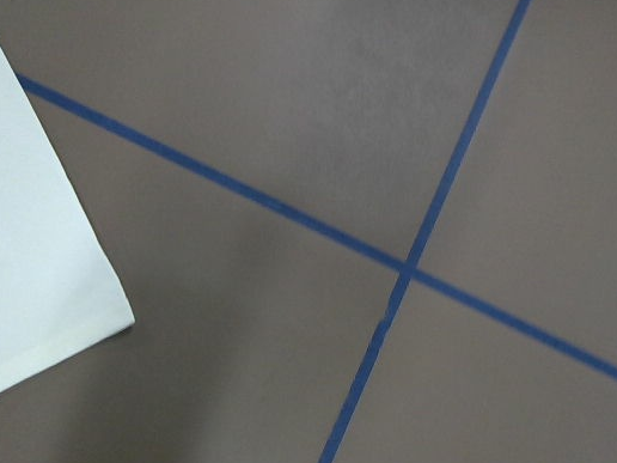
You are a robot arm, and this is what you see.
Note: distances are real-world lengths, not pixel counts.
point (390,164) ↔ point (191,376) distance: 23 cm
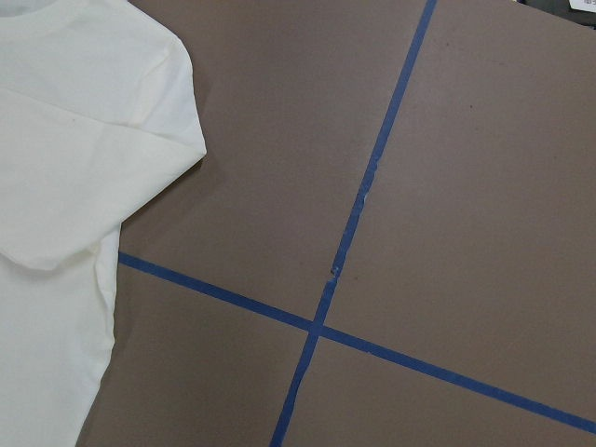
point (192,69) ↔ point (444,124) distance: 26 cm
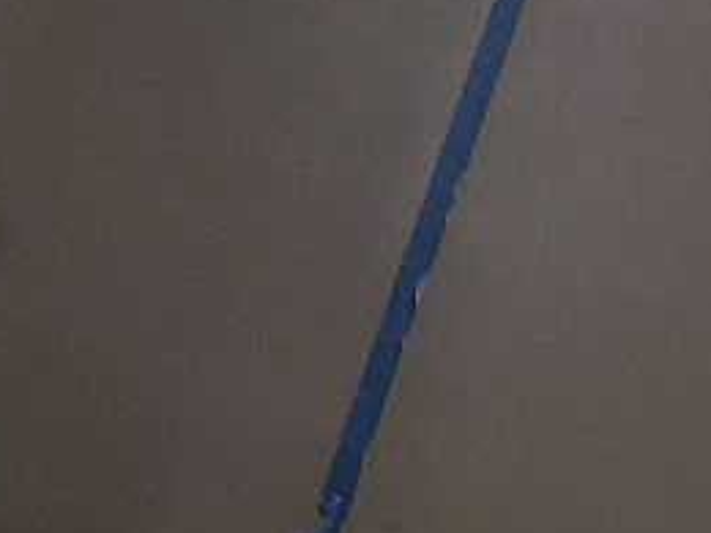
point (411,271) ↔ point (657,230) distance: 9 cm
